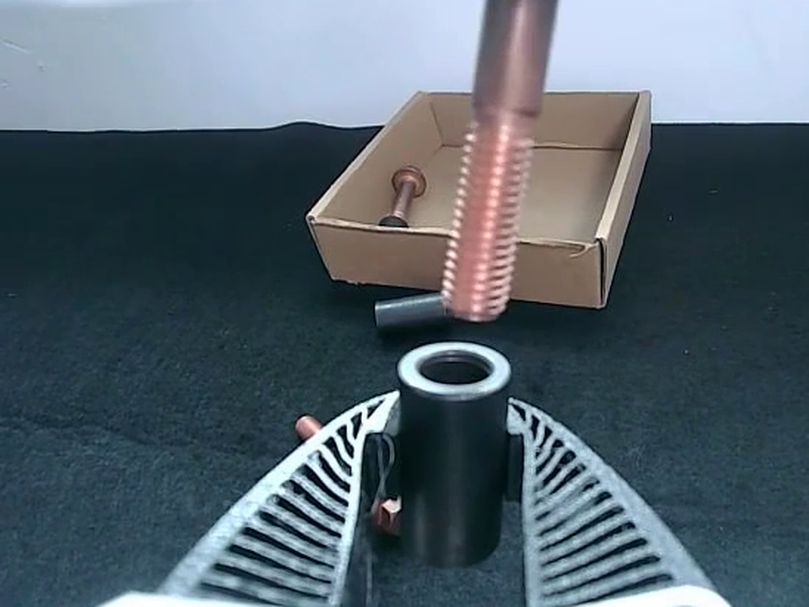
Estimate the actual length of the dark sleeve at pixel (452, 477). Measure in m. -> 0.041
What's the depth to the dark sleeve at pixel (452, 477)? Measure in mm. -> 116
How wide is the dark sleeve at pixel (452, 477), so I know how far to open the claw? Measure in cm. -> 2.0
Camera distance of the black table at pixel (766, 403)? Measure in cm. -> 26.6
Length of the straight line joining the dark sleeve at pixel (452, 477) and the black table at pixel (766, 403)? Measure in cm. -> 19.0
